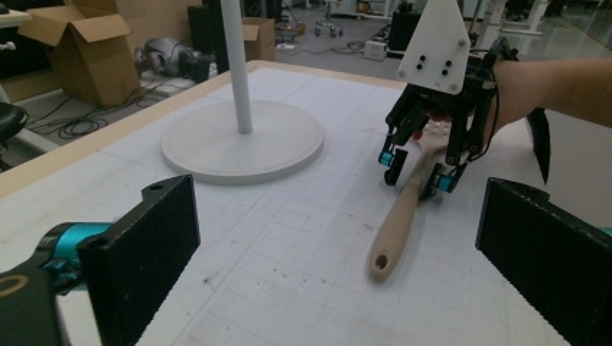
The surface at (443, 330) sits 211 millimeters from the camera.
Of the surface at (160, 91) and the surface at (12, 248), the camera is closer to the surface at (12, 248).
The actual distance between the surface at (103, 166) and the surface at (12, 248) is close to 126 millimeters.
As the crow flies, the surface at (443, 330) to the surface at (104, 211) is 308 millimeters.
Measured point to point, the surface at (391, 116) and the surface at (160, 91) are 2248 millimeters apart.
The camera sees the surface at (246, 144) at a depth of 386 millimeters.
